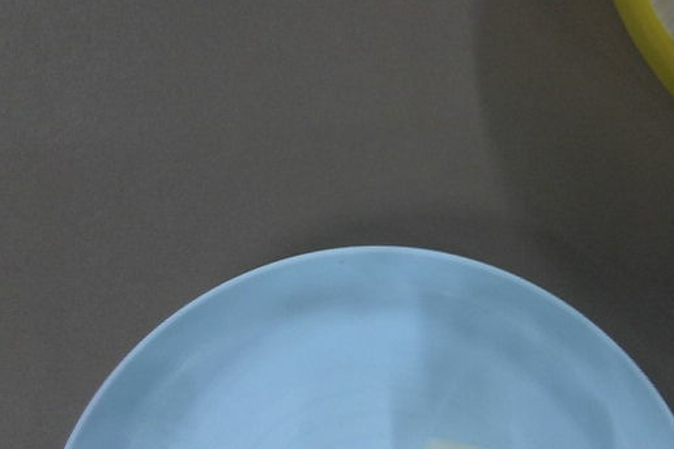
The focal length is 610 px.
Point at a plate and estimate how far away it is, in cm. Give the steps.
Position in the image: (260, 389)
Endpoints: (90, 402), (662, 402)
Size in pixels = 662 - 90 = 572 px
True size ≈ 15.7 cm
Distance = focal length · true size / size in pixels = 610 · 15.7 / 572 = 16.7 cm
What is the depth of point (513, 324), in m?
0.18
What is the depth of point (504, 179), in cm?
19.2
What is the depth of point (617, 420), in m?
0.18
